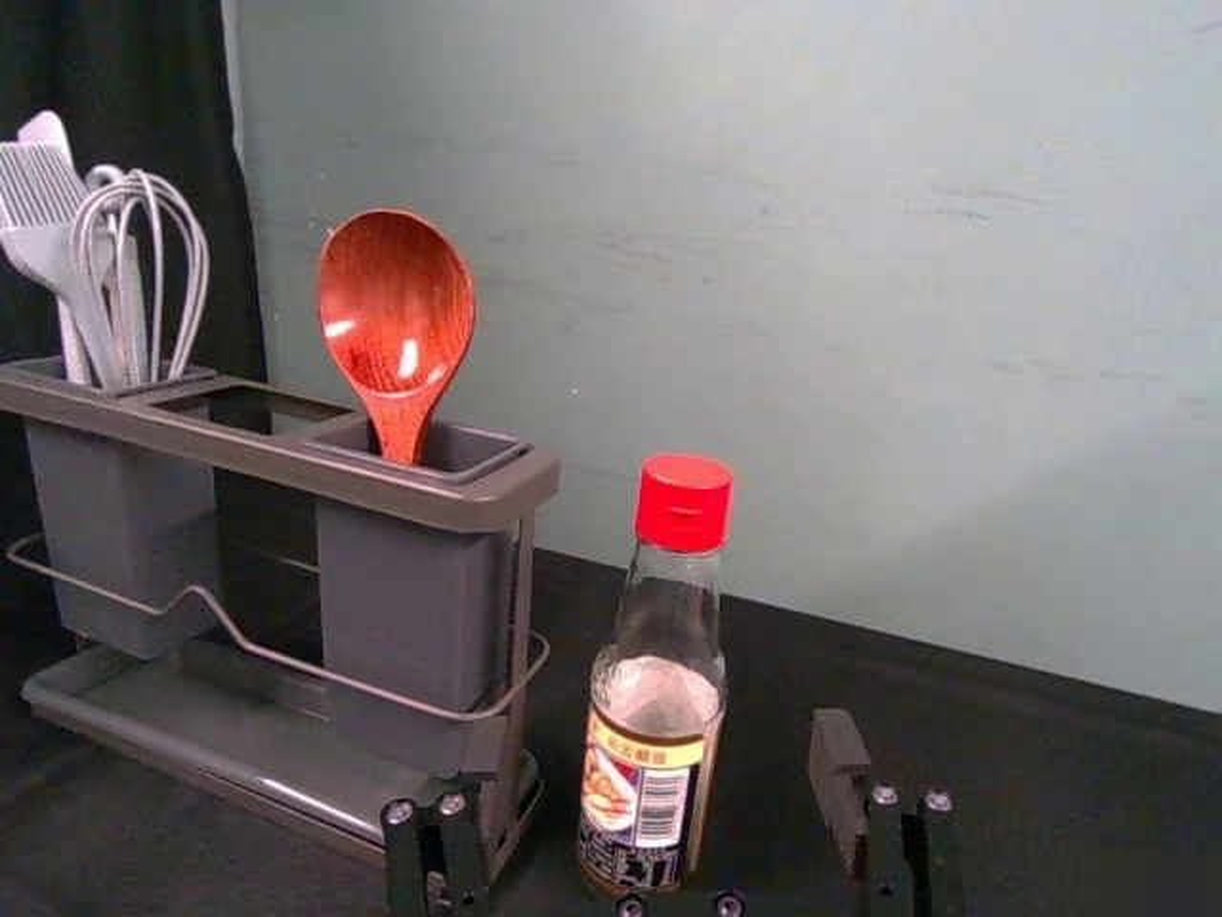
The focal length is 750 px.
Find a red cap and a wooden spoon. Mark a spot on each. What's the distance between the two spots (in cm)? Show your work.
Red cap: at (684, 488), depth: about 22.6 cm
Wooden spoon: at (396, 295), depth: about 28.0 cm
Gap across the image: about 12.4 cm
Depth gap = 28.0 - 22.6 = 5.4 cm
Straight-line distance = sqrt(gap across the image^2 + depth gap^2) = sqrt(12.4^2 + 5.4^2) = 13.5 cm
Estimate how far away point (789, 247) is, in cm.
73.4
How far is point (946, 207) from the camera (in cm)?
67.8
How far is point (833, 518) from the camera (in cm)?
80.2
